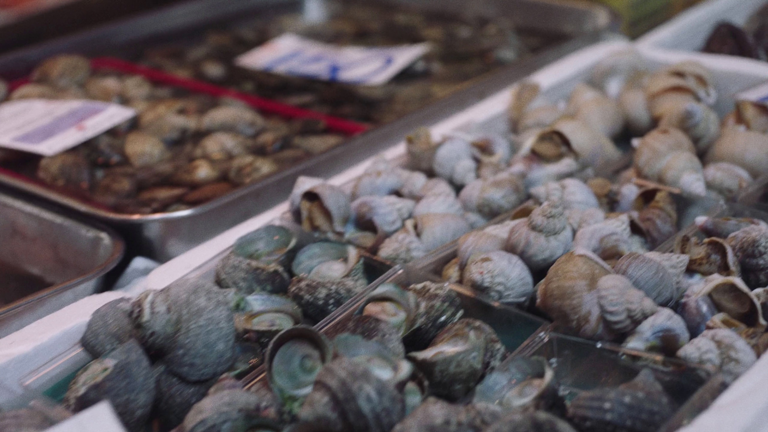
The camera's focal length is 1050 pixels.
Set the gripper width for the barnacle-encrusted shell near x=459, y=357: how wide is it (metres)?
0.057

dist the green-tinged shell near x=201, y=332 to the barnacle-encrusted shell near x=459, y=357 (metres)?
0.183

